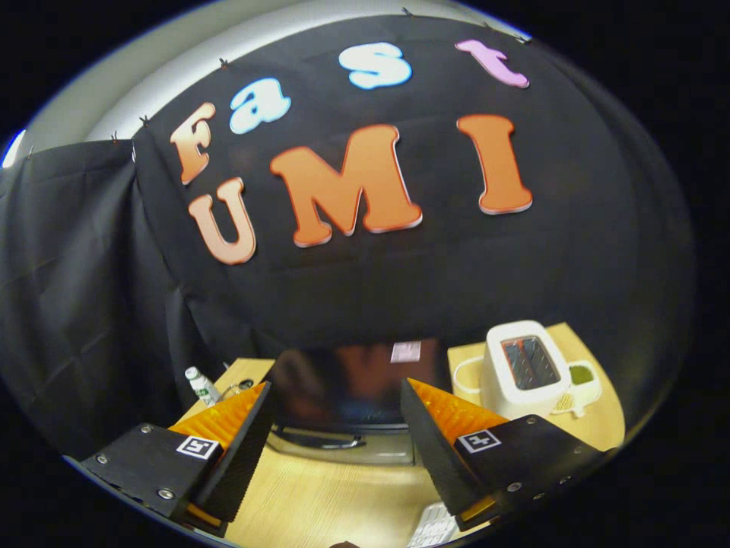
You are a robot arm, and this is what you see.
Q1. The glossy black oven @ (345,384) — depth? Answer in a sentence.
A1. Relative to the camera, the glossy black oven @ (345,384) sits at a depth of 32.4 centimetres.

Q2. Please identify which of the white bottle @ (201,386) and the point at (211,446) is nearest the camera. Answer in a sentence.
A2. Measured from the camera, the closer of the white bottle @ (201,386) and the point at (211,446) is the point at (211,446).

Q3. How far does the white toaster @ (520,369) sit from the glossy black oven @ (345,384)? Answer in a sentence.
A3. Between the glossy black oven @ (345,384) and the white toaster @ (520,369), the distance is 27.9 centimetres.

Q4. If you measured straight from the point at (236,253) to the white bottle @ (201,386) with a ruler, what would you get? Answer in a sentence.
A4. The Euclidean distance from the point at (236,253) to the white bottle @ (201,386) measures 49.6 centimetres.

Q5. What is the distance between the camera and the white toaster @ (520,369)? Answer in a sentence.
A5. From the viewpoint of this photo, the white toaster @ (520,369) is 31.2 centimetres away.

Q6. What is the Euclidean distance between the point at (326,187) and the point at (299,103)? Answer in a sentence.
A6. A string stretched from the point at (326,187) to the point at (299,103) would measure 30.1 centimetres.

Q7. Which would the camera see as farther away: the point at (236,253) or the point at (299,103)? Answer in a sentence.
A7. Of the point at (236,253) and the point at (299,103), the more distant from the viewpoint is the point at (236,253).

